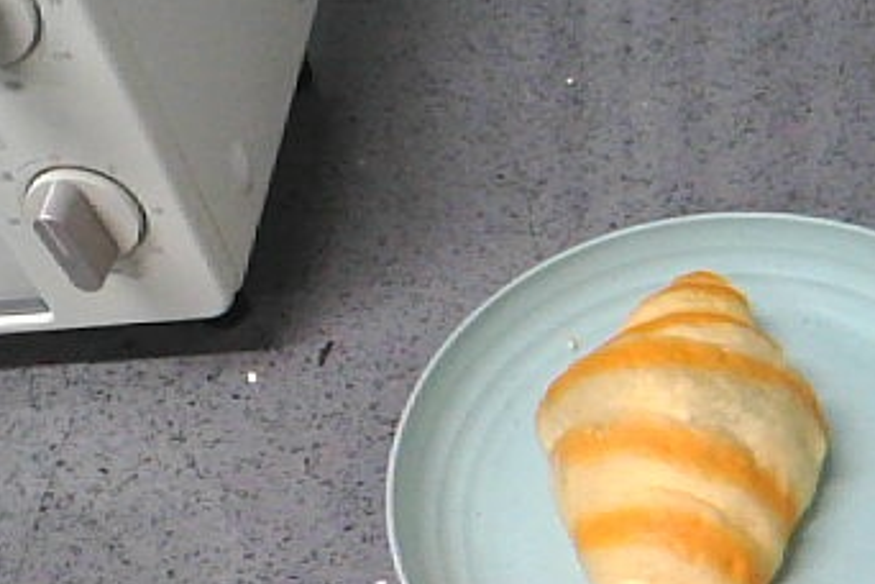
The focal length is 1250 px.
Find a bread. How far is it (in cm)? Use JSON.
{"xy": [684, 434], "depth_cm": 33.7}
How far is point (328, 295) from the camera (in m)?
0.467
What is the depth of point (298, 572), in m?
0.386
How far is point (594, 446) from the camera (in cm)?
34.7
